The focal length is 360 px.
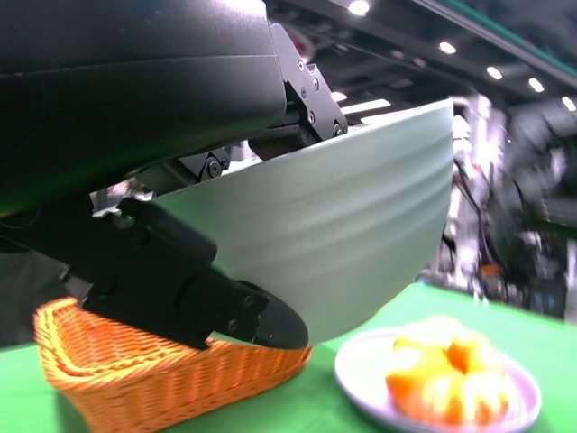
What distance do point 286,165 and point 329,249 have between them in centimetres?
2.7

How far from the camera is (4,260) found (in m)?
0.698

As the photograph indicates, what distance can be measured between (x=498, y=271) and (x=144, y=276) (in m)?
3.141

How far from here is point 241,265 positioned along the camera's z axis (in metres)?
0.091

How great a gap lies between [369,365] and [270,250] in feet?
1.251

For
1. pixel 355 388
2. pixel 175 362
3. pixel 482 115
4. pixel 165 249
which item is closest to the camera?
pixel 165 249

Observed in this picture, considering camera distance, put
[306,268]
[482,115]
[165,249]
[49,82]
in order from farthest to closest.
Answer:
[482,115] > [306,268] > [165,249] > [49,82]

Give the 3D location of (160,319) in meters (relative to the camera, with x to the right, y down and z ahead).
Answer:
(-0.028, 0.022, 0.075)

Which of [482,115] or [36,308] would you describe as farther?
[482,115]

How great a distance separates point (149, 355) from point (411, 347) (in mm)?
241

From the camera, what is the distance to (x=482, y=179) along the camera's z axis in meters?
2.606

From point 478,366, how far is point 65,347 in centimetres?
41.4

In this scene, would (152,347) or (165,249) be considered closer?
(165,249)

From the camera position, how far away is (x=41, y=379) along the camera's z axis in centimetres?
37.7

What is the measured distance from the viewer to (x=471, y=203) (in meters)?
2.648

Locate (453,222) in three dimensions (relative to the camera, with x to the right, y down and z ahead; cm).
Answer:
(122.3, 3.7, 272.9)

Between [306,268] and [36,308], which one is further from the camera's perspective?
[36,308]

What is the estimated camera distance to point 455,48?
452.7cm

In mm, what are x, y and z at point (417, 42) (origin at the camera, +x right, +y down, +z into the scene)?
(1571, -2228, 4479)

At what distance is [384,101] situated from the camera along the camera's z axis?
5.590m

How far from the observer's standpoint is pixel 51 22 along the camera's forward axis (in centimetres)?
4.5

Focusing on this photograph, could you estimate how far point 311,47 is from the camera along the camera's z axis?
4694mm
